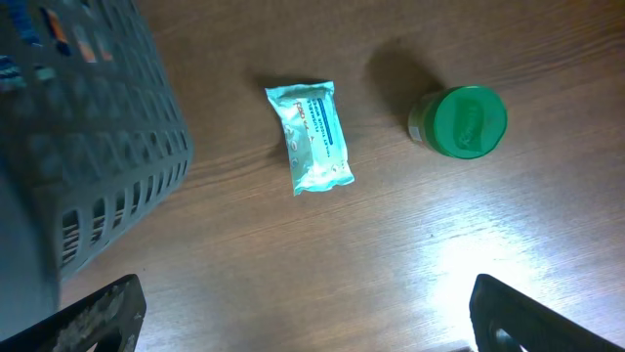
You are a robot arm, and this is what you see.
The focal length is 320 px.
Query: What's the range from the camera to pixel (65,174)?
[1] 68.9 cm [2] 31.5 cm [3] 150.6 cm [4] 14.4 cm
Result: 4
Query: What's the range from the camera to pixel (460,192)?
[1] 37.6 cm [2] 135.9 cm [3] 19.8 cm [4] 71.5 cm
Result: 1
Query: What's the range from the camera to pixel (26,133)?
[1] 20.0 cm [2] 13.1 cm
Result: 2
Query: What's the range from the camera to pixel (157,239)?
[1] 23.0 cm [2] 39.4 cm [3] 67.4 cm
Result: 2
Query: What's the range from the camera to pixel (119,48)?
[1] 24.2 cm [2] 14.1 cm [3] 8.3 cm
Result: 1
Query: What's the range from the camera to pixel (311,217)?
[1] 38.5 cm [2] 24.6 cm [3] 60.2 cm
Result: 1
